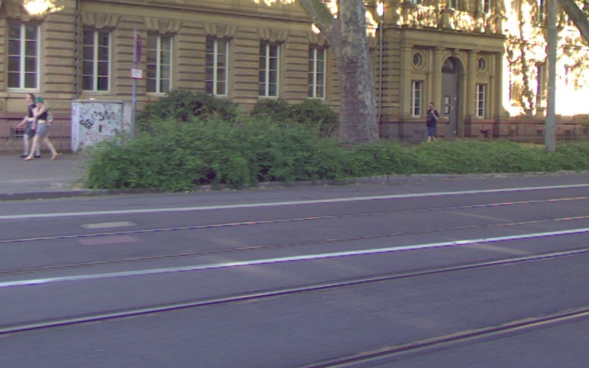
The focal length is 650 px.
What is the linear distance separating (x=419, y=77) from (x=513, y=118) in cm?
764

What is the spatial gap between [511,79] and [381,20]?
10.2 metres

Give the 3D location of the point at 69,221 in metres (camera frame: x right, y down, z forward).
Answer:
(-2.83, 0.46, 8.04)

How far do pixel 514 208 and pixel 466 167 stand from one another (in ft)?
22.0

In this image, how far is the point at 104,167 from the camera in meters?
11.8

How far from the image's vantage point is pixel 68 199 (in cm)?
1009

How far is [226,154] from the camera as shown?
1315 cm

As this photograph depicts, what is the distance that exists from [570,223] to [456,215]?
4.72ft

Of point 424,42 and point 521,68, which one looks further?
point 521,68

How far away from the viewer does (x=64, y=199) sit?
33.3 ft

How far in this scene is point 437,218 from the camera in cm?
953

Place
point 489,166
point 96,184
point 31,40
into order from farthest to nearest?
point 31,40 > point 489,166 > point 96,184

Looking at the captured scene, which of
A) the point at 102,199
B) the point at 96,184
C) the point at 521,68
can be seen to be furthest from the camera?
the point at 521,68

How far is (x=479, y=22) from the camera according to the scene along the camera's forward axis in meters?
33.1

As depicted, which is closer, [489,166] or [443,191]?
[443,191]

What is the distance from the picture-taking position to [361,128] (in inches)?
624

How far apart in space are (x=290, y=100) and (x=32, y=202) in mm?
16865

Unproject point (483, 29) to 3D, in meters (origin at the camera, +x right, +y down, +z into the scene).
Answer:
(9.23, -7.37, 32.79)

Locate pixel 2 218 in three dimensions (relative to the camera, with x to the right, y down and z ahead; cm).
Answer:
(-377, 44, 813)

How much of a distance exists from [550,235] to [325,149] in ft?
22.7

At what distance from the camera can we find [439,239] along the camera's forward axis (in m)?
7.86

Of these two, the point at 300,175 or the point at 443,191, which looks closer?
the point at 443,191

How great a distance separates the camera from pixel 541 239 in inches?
318
